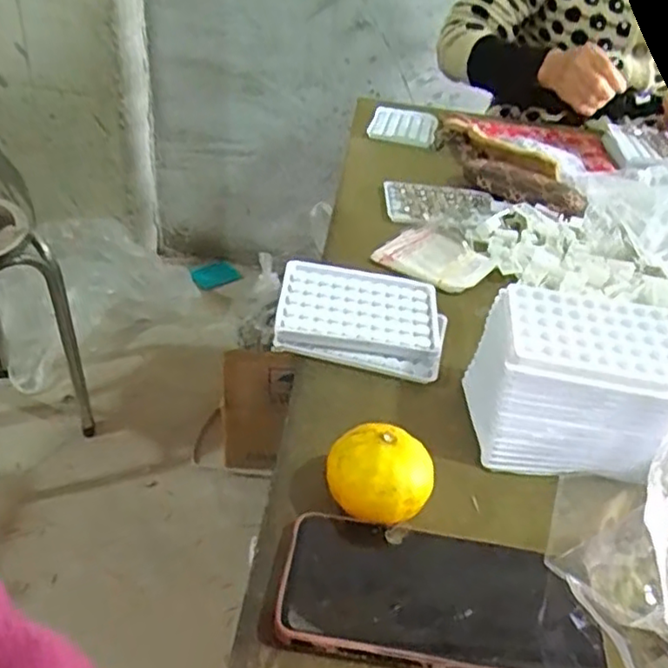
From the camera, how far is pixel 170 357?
1561 mm

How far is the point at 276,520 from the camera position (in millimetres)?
398

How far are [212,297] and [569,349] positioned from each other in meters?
1.472

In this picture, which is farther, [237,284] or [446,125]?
[237,284]

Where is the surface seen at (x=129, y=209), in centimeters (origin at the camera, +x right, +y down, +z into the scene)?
(-51.1, -31.2, 169.3)

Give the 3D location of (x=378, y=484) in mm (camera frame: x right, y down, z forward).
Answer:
(25, 83, 377)

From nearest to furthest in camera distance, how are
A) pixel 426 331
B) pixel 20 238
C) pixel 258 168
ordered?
pixel 426 331, pixel 20 238, pixel 258 168

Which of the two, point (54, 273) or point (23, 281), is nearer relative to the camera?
point (54, 273)

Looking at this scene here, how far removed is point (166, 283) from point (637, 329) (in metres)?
1.383

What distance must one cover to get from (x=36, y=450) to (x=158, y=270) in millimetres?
538

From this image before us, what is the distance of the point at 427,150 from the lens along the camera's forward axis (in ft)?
2.976

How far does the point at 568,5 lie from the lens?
1.095 metres

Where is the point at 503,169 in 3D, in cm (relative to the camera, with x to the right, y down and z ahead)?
(19.6, -19.1, 78.6)

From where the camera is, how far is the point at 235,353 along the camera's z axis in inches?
48.78

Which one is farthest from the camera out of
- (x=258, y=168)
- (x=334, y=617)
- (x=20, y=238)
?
(x=258, y=168)

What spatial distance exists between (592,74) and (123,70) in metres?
1.013

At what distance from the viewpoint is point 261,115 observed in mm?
1682

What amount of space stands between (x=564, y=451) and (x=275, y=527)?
0.190m

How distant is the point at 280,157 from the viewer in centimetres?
180.1

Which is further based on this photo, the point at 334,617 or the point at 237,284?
the point at 237,284

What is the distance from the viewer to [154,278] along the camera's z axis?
1.668 m

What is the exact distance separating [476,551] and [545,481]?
0.310 ft

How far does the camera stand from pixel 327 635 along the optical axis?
330 mm
